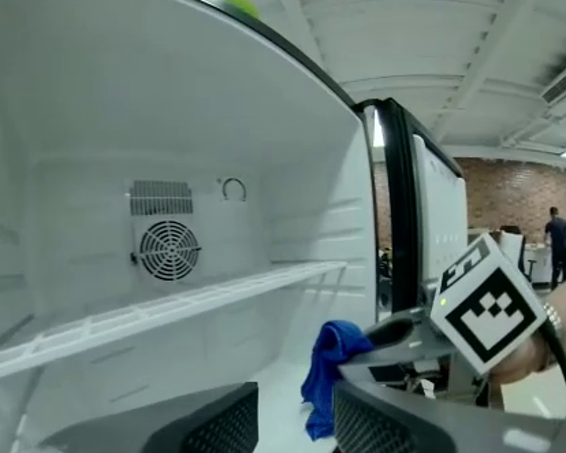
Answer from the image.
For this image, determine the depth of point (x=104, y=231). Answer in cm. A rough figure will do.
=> 21 centimetres
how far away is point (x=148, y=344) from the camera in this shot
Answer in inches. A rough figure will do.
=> 9 inches
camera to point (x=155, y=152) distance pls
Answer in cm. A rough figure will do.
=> 27 centimetres
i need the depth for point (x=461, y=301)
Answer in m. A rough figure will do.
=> 0.10 metres
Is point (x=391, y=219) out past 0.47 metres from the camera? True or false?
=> false
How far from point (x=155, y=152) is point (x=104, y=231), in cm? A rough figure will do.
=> 12 centimetres
